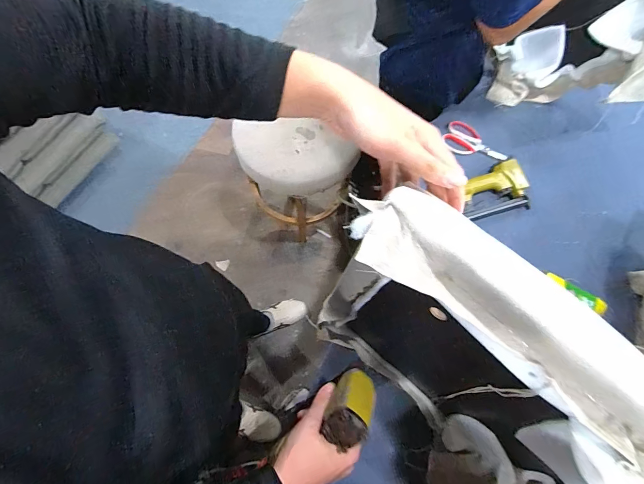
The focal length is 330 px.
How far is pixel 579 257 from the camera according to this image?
2.635 feet

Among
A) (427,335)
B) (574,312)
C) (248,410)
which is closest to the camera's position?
(574,312)

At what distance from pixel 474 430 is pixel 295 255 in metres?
1.09

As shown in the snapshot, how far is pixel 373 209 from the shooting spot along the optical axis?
1.049 feet

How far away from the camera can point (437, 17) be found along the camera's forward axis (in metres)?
0.68

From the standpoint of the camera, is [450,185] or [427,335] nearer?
[450,185]

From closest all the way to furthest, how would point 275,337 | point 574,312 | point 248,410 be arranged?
point 574,312, point 248,410, point 275,337

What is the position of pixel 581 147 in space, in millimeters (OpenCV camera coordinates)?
(708, -259, 901)

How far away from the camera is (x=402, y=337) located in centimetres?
62.5

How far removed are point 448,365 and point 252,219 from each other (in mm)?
1231

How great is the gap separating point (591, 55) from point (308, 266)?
117.9 centimetres

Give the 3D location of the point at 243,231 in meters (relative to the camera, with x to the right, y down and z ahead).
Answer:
(-0.380, -0.051, 1.592)

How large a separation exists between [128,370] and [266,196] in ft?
4.39

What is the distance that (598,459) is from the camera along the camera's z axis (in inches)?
11.56

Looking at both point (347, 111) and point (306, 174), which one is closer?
point (347, 111)

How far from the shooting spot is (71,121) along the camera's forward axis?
1.43 m

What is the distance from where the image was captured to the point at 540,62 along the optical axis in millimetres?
883

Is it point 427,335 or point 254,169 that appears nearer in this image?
point 427,335

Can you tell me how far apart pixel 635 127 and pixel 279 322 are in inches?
51.58

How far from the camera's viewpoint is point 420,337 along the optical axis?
609 millimetres

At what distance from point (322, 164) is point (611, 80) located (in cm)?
77.9

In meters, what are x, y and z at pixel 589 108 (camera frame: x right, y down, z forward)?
(0.713, -0.357, 0.880)

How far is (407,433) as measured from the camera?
626mm
